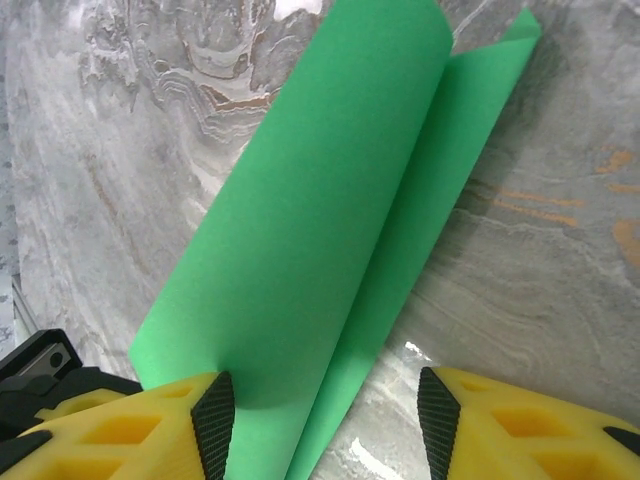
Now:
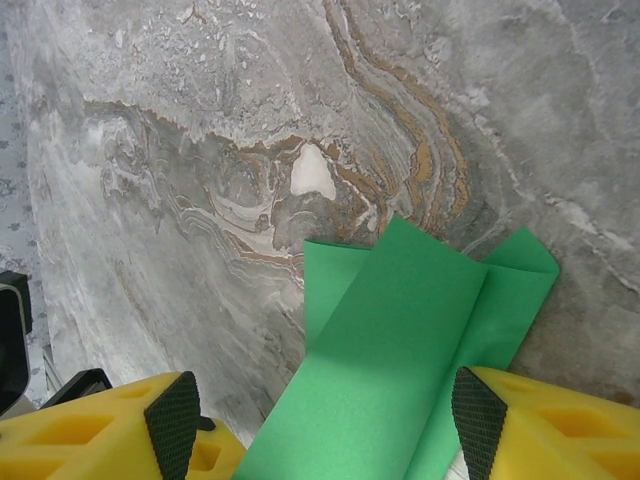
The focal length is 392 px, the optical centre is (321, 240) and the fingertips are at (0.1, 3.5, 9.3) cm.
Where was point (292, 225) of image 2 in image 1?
[272, 57]
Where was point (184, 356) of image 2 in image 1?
[149, 243]
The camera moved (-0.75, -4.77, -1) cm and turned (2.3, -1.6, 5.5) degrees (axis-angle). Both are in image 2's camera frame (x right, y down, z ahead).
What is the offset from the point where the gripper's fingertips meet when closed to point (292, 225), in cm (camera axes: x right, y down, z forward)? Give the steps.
Match in image 1: (272, 57)
Lens distortion: small
Without the rotation = (272, 57) rotated by (-2.3, 1.6, -5.5) degrees = (268, 81)
Disparity in y = 81 - 225 = -144 px
Pixels from centre = 81 - 240 = -159 px
Depth = (focal length * move down - pixels from centre * move ahead) / disparity = (392 * (-4.77) - (-159) * (-1)) / (-144) = (-1869.84 - 159) / (-144) = -2028.84 / (-144) = 14.1 cm
Right of the camera = (x - centre x) * depth / focal length = (292 - 321) * 14.1 / 392 = -1.0 cm
Down from the camera = (y - centre y) * depth / focal length = (225 - 240) * 14.1 / 392 = -0.5 cm
From the fingertips = (right, down, depth) - fingertips = (-1.0, -0.5, 14.1) - (0.1, 3.5, 9.3) = (-1.1, -4.0, 4.8) cm
Would the fingertips close on that exact spot? no
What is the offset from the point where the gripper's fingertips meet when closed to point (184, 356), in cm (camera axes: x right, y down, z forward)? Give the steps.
Match in image 1: (149, 243)
Lens distortion: small
Without the rotation = (149, 243) rotated by (-2.3, 1.6, -5.5) degrees = (163, 274)
Disparity in y = 274 - 356 = -82 px
Pixels from centre = 274 - 240 = 34 px
Depth = (focal length * move down - pixels from centre * move ahead) / disparity = (392 * (-4.77) - 34 * (-1)) / (-82) = (-1869.84 - (-34)) / (-82) = -1835.84 / (-82) = 22.4 cm
Right of the camera = (x - centre x) * depth / focal length = (184 - 321) * 22.4 / 392 = -7.8 cm
Down from the camera = (y - centre y) * depth / focal length = (356 - 240) * 22.4 / 392 = 6.6 cm
From the fingertips = (right, down, depth) - fingertips = (-7.8, 6.6, 22.4) - (0.1, 3.5, 9.3) = (-7.9, 3.1, 13.1) cm
Would the fingertips close on that exact spot? no
